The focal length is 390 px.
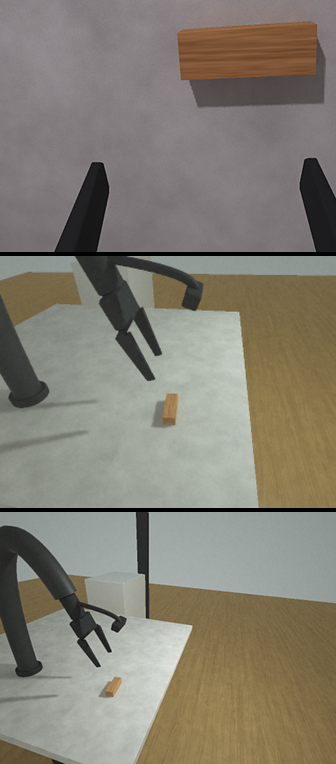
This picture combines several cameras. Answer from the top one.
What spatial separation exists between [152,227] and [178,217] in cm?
2.3

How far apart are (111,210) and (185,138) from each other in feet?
0.281

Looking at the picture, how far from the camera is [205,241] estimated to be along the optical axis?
30.0cm

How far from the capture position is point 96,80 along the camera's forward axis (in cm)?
27.3

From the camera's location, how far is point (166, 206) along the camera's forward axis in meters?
0.296

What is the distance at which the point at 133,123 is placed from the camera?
0.278 meters

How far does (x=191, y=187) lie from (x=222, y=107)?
65mm

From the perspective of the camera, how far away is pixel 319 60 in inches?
9.45

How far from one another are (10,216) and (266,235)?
0.674ft

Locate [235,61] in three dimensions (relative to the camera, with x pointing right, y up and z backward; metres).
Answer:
(0.040, 0.038, -0.228)

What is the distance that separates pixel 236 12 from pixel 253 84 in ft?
0.155

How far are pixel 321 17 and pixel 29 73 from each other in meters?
0.198

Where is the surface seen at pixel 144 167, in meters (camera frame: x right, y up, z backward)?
(-0.017, -0.031, -0.288)

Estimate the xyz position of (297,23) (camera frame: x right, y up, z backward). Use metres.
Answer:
(0.076, 0.060, -0.226)

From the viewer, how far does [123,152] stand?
11.31 inches

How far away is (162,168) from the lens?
28.6 cm

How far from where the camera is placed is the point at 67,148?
0.295 metres

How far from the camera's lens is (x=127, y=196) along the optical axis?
0.299 metres
